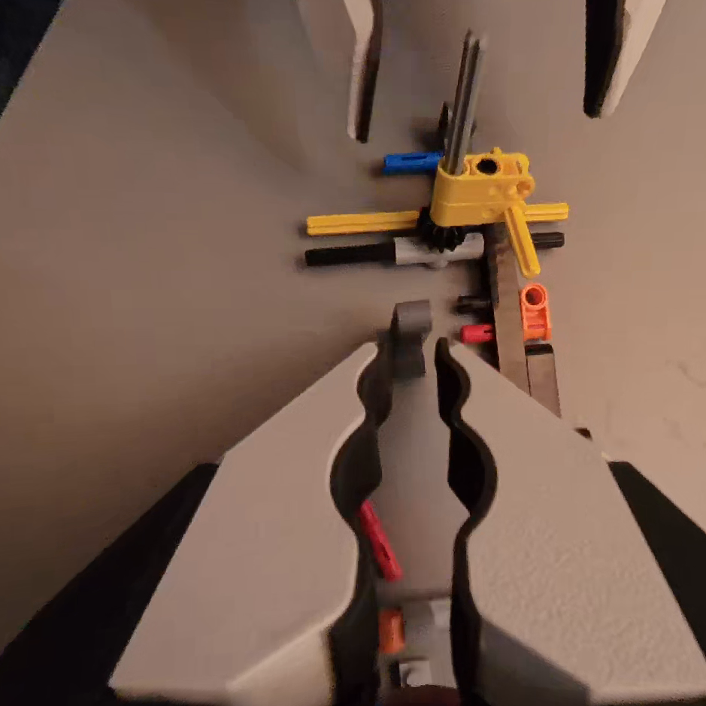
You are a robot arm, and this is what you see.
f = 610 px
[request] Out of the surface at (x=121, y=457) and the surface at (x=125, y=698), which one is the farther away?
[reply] The surface at (x=121, y=457)
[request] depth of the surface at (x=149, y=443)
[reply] 0.164 meters
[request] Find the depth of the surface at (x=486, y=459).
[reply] 0.093 meters
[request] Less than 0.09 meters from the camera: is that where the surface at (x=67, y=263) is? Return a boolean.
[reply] False
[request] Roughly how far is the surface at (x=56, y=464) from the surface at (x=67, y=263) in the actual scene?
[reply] 0.053 meters
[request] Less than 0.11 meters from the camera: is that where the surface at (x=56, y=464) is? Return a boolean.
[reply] False
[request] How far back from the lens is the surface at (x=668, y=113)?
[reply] 0.176 meters
